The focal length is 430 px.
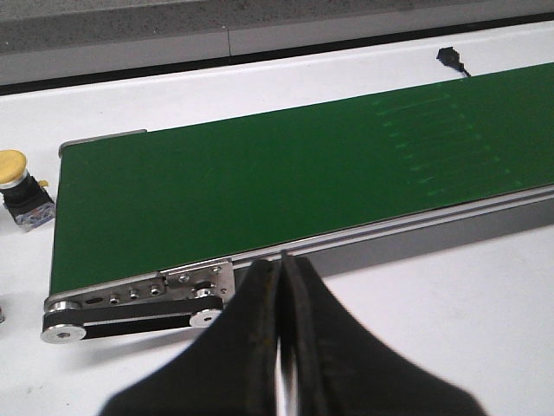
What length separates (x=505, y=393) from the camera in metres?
0.328

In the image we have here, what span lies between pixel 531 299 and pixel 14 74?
24.19 inches

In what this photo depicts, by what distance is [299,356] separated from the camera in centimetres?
7.5

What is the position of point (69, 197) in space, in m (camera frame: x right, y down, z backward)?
(-0.173, 0.006, -0.357)

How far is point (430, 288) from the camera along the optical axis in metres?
0.382

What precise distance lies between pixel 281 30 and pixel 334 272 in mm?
341

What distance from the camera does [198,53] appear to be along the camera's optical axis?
1.861 feet

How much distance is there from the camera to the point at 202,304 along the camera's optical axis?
0.322 m

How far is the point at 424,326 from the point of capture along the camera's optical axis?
1.181 feet

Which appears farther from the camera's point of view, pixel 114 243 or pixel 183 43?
pixel 183 43

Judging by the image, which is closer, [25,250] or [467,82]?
[25,250]

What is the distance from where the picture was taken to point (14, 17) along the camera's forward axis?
477 mm

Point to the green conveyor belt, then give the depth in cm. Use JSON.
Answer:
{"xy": [260, 182], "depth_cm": 36.7}

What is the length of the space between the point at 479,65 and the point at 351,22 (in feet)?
0.617

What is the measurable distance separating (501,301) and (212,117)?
1.185ft

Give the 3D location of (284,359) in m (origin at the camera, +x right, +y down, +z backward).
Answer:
(0.002, 0.045, -0.114)

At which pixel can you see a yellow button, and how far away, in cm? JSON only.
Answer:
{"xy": [19, 184], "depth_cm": 38.1}

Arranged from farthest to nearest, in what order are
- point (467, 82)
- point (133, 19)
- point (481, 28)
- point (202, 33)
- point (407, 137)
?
point (481, 28)
point (202, 33)
point (133, 19)
point (467, 82)
point (407, 137)

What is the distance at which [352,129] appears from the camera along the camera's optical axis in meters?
0.409
